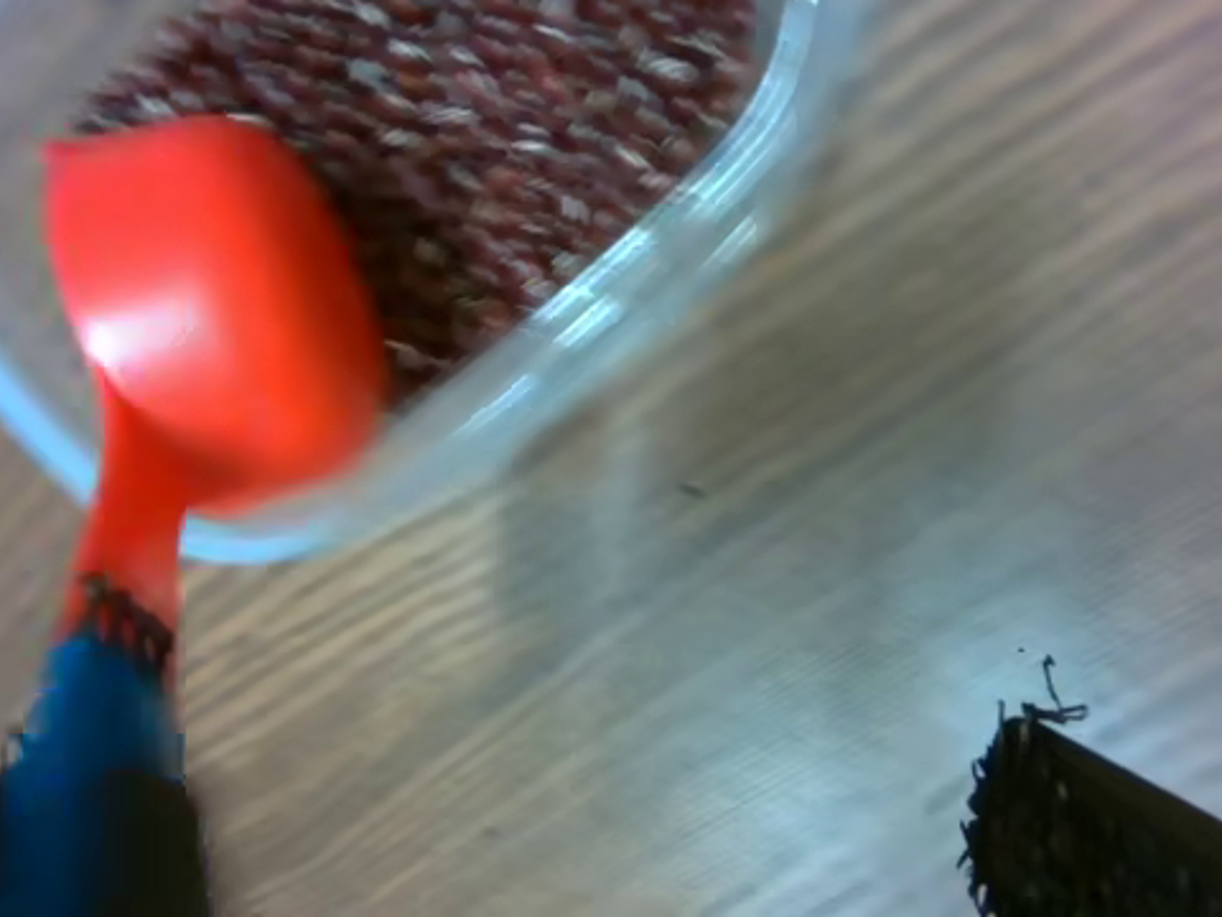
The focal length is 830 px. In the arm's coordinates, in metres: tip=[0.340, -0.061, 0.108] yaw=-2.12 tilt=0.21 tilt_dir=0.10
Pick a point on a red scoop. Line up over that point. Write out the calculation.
Red scoop: pixel (212, 319)
Going straight down, the gripper lands at: (648, 473)
Offset right in the image ≈ -0.067 m
Offset up in the image ≈ 0.045 m
Image right, in the arm's axes = (cos(yaw), sin(yaw)) = (cos(-2.12), sin(-2.12)) = (-0.522, -0.853)
Image up, in the arm's axes = (-sin(yaw), cos(yaw)) = (0.853, -0.522)
Move = offset right * image right + offset up * image up = -0.067 * (-0.522, -0.853) + 0.045 * (0.853, -0.522) = (0.073, 0.034) m
New position = tip + move = (0.340, -0.061) + (0.073, 0.034) = (0.413, -0.027) m
Length of the move = sqrt(0.073^2 + 0.034^2) = 0.081 m
Lined up before moving (within 0.02 m)? 0.081 >= 0.02, so no
